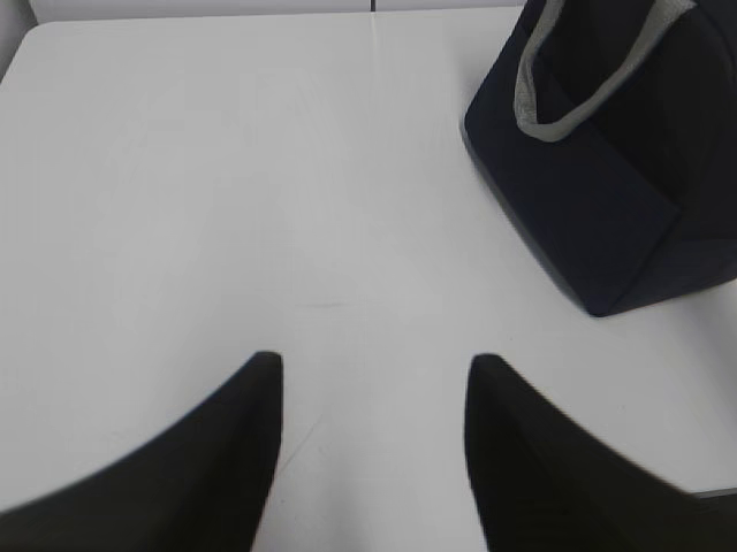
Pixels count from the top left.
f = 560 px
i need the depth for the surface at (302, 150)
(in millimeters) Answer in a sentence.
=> The distance between the lens and the surface at (302, 150) is 543 millimeters.
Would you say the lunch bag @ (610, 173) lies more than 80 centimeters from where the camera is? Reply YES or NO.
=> NO
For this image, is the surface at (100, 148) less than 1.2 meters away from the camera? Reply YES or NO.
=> YES
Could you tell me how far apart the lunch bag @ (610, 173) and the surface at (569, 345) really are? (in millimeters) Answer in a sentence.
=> The real-world distance between the lunch bag @ (610, 173) and the surface at (569, 345) is approximately 125 millimeters.
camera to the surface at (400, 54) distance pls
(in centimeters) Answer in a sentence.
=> The camera sees the surface at (400, 54) at a depth of 65.0 centimeters.
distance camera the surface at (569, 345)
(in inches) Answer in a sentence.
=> The surface at (569, 345) lies at roughly 16.1 inches from the camera.
